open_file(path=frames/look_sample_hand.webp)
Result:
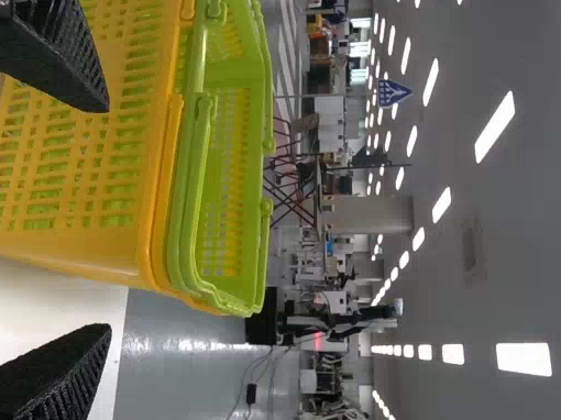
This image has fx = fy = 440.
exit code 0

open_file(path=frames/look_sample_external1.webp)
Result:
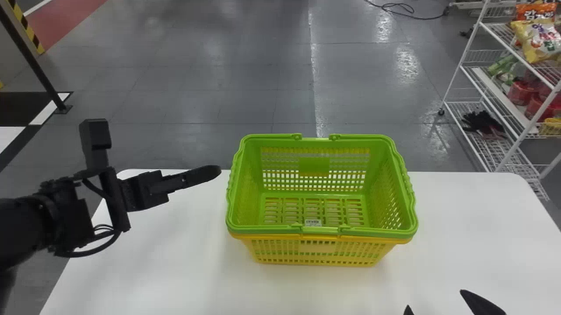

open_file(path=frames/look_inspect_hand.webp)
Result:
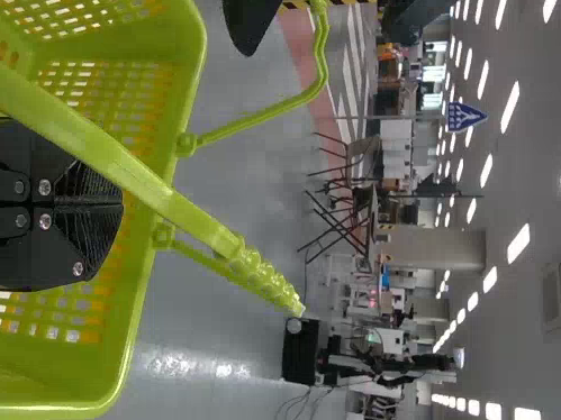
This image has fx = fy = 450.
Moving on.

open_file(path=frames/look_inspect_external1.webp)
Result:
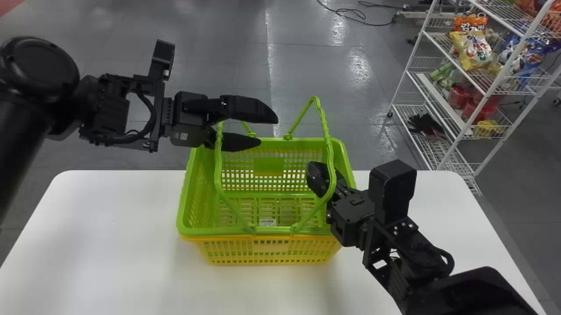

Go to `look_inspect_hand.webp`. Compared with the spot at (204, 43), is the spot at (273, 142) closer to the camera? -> No
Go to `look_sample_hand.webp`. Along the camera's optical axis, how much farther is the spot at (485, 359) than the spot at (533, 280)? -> Roughly 3.5 ft.
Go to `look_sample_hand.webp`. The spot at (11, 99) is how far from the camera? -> It's roughly 1.2 ft from the lens.
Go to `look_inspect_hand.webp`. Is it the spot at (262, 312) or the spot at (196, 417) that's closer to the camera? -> The spot at (196, 417), it seems.
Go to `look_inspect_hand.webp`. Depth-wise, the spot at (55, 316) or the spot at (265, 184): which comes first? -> I'd say the spot at (55, 316).
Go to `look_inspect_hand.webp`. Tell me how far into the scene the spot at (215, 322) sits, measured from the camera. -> Looks like 8.9 ft.
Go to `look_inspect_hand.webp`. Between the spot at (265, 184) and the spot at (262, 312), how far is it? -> Approximately 3.4 ft.
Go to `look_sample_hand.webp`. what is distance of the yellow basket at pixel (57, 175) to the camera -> It's about 1.1 ft away.
